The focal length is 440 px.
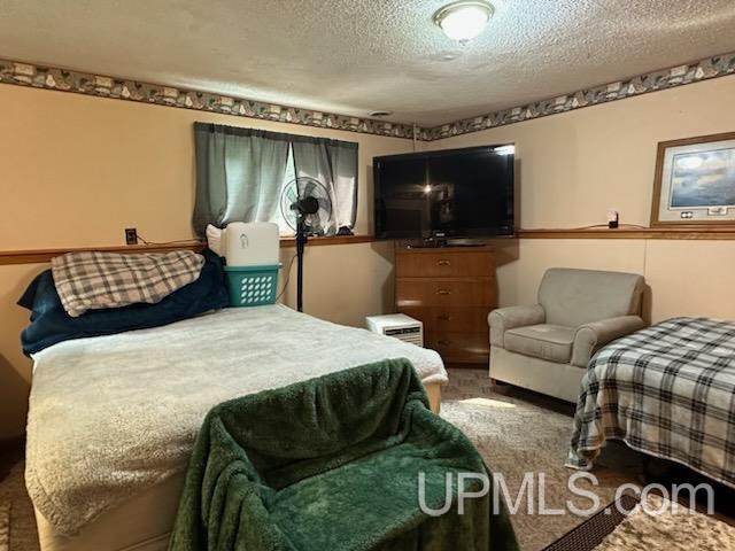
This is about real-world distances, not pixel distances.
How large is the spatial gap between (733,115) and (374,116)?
97.4 inches

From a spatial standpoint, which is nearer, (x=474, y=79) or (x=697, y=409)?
(x=697, y=409)

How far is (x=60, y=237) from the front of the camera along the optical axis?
262 cm

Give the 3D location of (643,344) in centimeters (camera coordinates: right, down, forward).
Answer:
(138, 35, 220)

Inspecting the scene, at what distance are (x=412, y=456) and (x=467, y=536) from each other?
27 cm

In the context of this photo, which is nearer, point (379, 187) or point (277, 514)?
point (277, 514)

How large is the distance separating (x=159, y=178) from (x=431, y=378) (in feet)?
7.52

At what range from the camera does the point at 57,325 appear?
6.87 feet

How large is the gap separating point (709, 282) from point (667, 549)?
1.85 meters

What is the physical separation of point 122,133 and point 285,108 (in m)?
1.19

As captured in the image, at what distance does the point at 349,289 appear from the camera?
390cm

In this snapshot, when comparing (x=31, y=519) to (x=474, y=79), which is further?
(x=474, y=79)

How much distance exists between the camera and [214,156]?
121 inches

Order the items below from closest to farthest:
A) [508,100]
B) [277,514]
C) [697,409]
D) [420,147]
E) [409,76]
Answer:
[277,514]
[697,409]
[409,76]
[508,100]
[420,147]

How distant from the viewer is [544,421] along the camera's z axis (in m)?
2.67

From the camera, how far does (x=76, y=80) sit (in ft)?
8.59

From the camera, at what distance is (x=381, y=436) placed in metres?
1.48

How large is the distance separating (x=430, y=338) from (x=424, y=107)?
6.17 feet

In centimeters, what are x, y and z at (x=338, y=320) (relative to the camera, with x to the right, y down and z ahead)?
(-26, 40, 386)

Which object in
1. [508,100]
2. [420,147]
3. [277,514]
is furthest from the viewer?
[420,147]

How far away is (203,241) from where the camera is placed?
122 inches

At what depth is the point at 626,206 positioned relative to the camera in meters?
3.16

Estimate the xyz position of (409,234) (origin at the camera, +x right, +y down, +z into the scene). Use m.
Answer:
(0.36, -0.35, 3.79)
